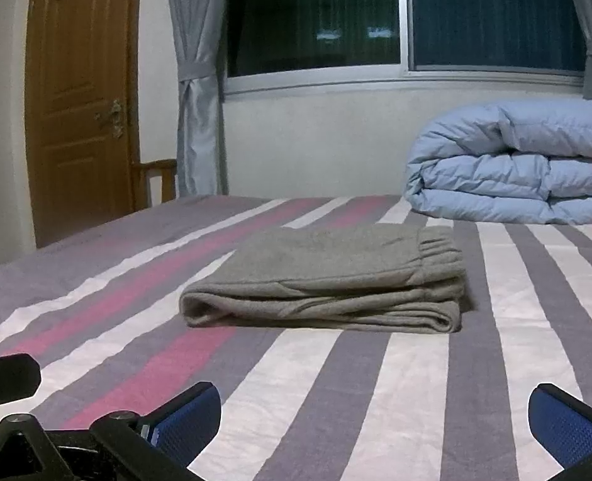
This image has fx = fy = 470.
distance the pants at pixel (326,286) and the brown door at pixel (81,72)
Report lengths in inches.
88.4 inches.
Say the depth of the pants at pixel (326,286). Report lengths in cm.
45.4 centimetres.
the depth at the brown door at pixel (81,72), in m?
2.143 metres.
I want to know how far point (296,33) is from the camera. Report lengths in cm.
195.5 centimetres.
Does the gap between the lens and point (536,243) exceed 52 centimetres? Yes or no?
Yes.
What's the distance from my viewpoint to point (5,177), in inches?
89.9 inches.
